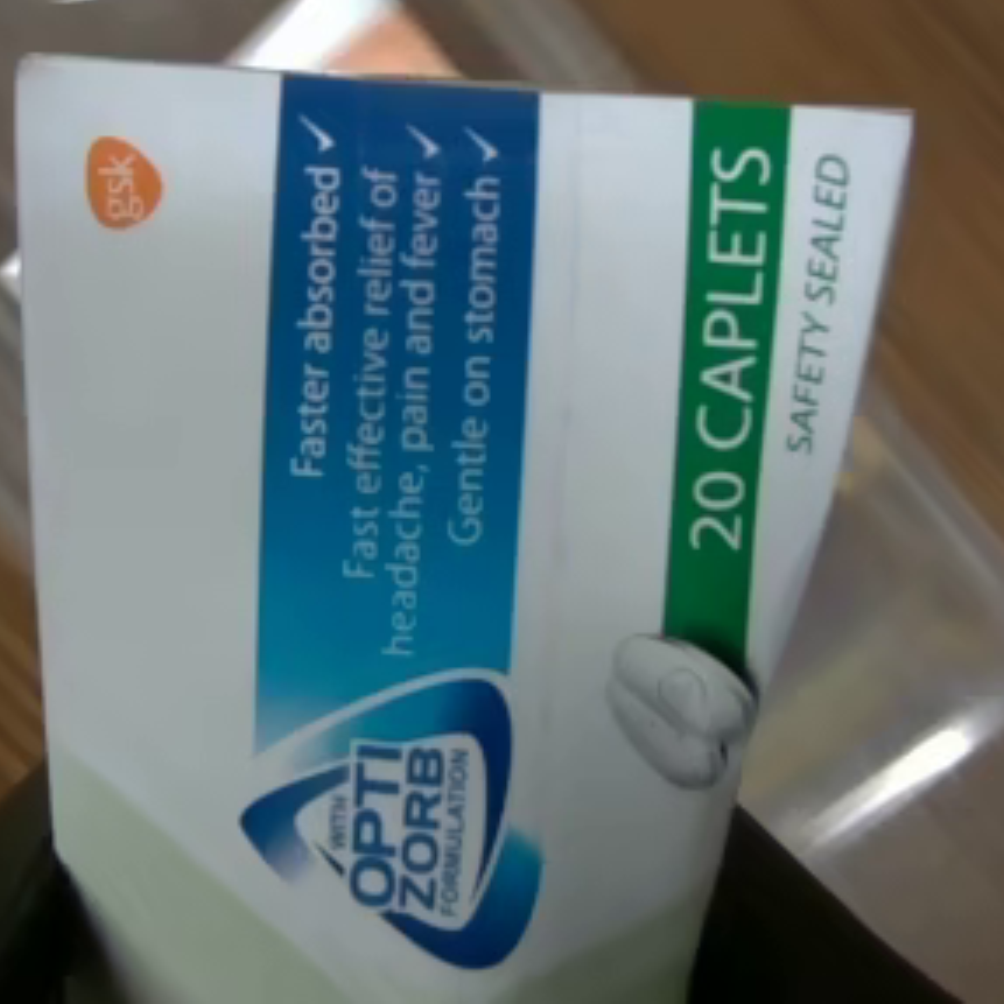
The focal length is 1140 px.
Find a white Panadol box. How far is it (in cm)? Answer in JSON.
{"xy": [449, 323], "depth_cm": 6.6}
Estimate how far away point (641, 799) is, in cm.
7.0
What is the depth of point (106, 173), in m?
0.066
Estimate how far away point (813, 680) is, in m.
0.293
